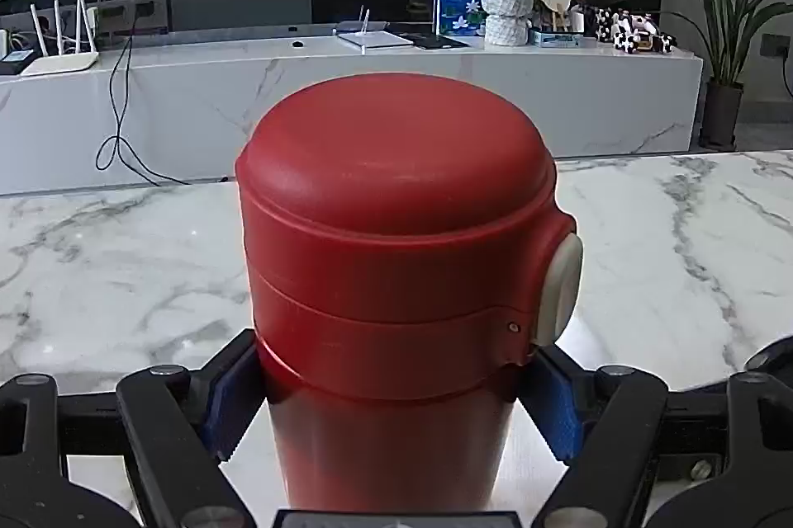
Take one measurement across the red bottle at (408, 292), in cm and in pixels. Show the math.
Actual size ≈ 6.0 cm
Opposite edges: (253, 314), (579, 270)
Size in the image = √((579 − 253)² + (314 − 270)²) = 329 px
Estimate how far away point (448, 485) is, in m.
0.121
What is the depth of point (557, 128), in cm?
169.5
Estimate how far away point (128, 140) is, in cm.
144.2
